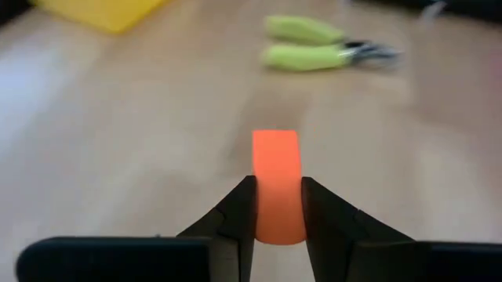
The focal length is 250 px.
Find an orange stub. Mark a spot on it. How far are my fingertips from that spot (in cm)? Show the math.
Where the fingertips would meet: at (276, 188), depth ≈ 11.0 cm
Orange stub: at (276, 152), depth ≈ 10.6 cm
Ahead = object depth − fingertip depth = 10.6 − 11.0 = -0.4 cm
Right of the fingertips ≈ 0.0 cm
Down from the fingertips ≈ -1.5 cm
Straight-line distance = √(ahead² + right² + down²) = √((-0.4)² + 0.0² + (-1.5)²) = 1.6 cm
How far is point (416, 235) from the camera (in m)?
0.162
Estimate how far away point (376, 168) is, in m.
0.190
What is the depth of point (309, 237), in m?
0.089
